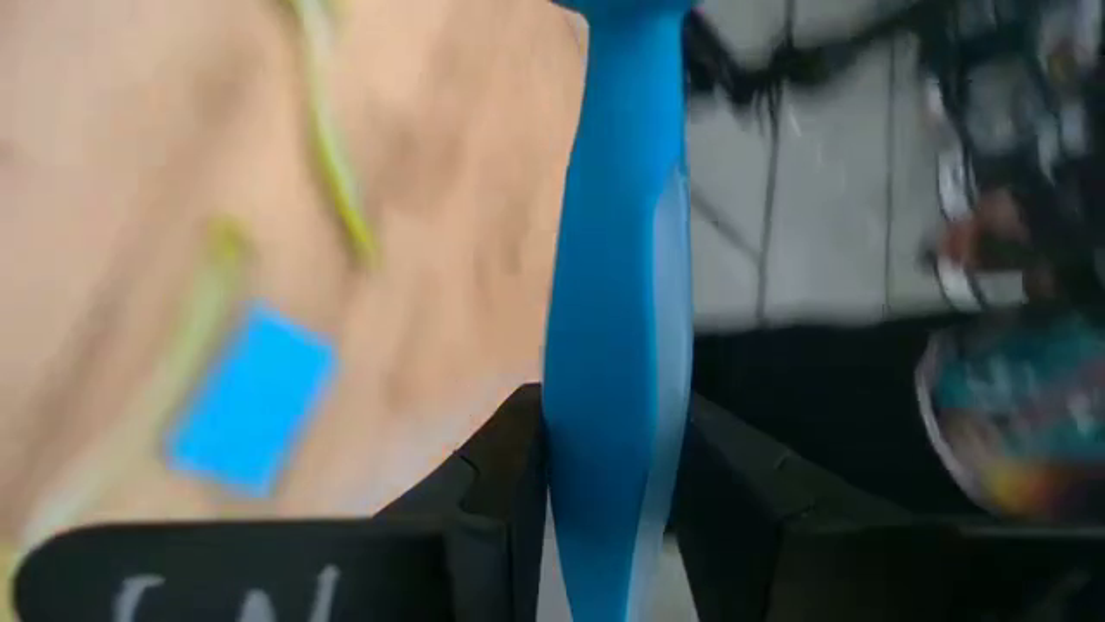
the blue sponge overall length: 105 mm
the blue sponge - width: 66 mm
depth of the blue handle: 82 mm
the blue sponge camera depth: 352 mm
